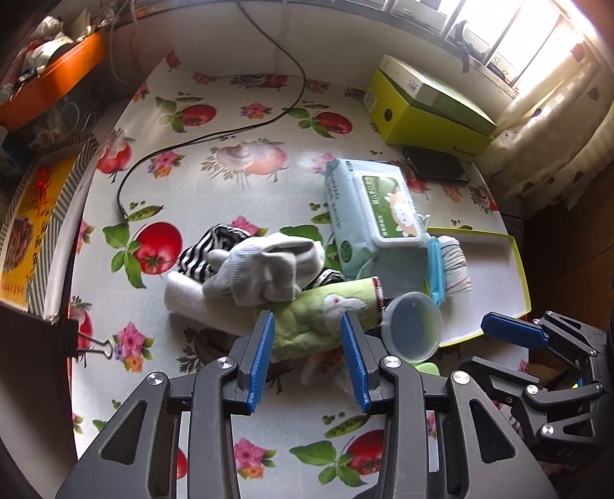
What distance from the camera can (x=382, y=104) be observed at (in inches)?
14.18

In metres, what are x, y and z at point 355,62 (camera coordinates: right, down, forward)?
(0.106, -0.414, 0.367)

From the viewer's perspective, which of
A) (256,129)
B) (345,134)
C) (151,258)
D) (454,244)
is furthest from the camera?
(345,134)

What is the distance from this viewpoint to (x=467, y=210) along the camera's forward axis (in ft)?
1.219

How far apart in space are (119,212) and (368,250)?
32.0 centimetres

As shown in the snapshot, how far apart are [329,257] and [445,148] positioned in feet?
1.231

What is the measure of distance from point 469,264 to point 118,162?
0.575 meters

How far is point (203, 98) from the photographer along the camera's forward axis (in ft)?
1.138

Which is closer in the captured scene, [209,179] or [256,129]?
[209,179]

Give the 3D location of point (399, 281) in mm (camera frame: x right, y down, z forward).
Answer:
(104, 27, 247)

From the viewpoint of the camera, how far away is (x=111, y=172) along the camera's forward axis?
243 mm

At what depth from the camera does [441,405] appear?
0.062 meters

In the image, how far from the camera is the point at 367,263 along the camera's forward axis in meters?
0.229

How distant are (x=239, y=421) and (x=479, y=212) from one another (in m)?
0.529

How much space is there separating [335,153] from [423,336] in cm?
28.9

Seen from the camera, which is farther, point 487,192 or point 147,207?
point 487,192

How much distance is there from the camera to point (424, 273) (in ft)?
0.817

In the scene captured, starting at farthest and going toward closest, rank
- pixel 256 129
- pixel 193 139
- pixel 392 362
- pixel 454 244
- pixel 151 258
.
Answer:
pixel 256 129 > pixel 193 139 > pixel 454 244 > pixel 151 258 > pixel 392 362

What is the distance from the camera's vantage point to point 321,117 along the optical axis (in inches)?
14.88

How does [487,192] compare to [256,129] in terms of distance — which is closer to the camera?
[256,129]

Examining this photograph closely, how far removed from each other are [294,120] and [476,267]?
39.9 cm

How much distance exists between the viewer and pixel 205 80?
14.21 inches

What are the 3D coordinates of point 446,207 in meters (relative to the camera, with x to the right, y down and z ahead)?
(0.249, -0.089, 0.357)
